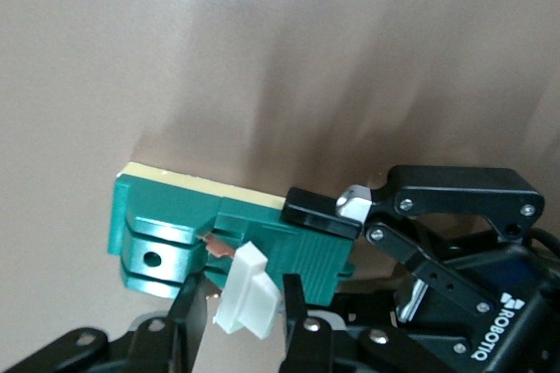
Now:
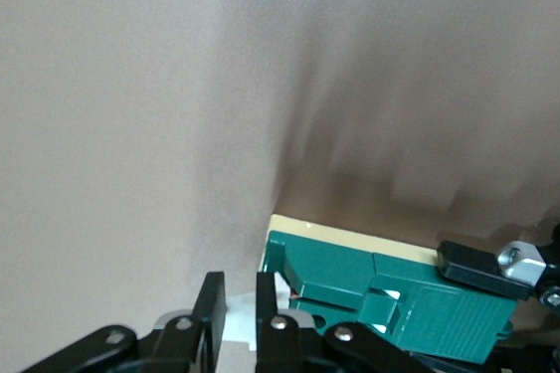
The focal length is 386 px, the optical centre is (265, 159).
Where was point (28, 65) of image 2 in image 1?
out of view
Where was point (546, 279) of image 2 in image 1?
[372, 216]
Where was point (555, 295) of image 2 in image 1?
[378, 231]
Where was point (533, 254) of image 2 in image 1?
[364, 194]
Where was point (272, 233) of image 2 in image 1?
[123, 176]
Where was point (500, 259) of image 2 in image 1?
[339, 201]
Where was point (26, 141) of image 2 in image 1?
out of view
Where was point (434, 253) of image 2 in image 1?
[283, 199]
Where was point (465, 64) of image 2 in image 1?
[304, 12]
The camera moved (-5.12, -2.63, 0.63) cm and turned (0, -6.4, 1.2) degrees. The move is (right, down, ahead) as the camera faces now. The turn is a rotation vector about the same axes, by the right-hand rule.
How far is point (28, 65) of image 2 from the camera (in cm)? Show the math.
Match in image 1: out of view, so can't triangulate
Depth ≈ 19.4 cm
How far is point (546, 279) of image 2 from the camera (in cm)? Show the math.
Match in image 1: (372, 216)
Lens distortion: small
Corrected for the turn = (372, 216) rotated by (0, 6.4, -1.2) degrees = (421, 215)
Disparity in x = 421 - 546 = -125 px
Pixels from centre = 421 - 265 = 156 px
Depth = (focal length · move right - pixels from centre · move ahead) / disparity = (386 · (-5.12) - 156 · 0.63) / (-125) = (-1976.32 - 98.28) / (-125) = -2074.6 / (-125) = 16.6 cm
